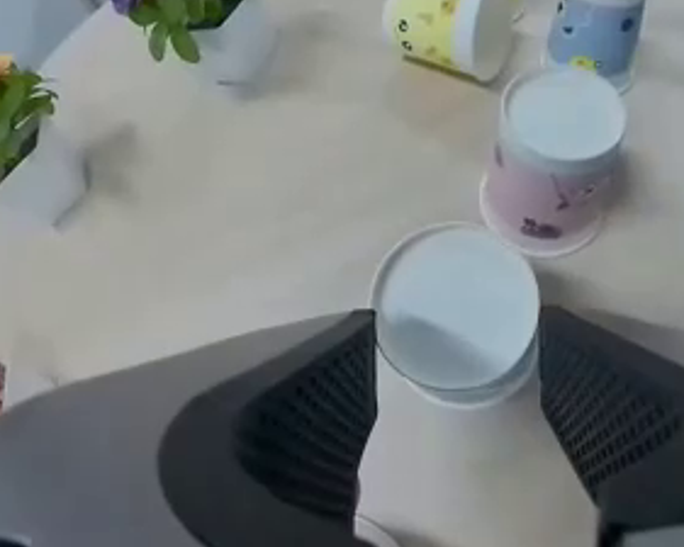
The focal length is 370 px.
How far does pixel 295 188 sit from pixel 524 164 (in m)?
0.161

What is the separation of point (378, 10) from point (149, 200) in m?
0.263

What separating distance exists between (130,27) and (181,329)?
1.507ft

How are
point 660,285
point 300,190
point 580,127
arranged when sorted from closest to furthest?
point 580,127, point 660,285, point 300,190

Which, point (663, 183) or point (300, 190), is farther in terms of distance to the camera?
point (300, 190)

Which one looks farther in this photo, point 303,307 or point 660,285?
point 303,307

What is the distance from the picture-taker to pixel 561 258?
6.99 inches

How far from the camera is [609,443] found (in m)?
0.070

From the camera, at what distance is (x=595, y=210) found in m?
0.147

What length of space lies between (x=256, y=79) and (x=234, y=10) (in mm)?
68

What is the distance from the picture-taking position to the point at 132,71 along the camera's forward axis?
0.384 m

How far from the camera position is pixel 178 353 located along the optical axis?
8.88 inches

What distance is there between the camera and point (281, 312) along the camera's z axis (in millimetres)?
227

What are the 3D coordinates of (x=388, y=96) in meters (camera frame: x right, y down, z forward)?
(0.030, -0.129, 0.250)

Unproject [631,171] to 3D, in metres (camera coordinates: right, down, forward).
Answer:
(0.172, -0.051, 0.171)

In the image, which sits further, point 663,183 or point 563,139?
point 663,183

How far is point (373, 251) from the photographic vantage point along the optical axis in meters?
0.218

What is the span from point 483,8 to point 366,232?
16.0 centimetres

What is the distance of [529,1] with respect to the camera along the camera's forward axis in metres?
0.235

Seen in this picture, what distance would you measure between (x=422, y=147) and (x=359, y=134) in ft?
0.158

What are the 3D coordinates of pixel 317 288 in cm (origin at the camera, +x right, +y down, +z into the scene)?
(-1.4, 0.8, 22.4)

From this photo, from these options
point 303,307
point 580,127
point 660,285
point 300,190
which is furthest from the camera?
point 300,190

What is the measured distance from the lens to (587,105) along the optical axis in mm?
112
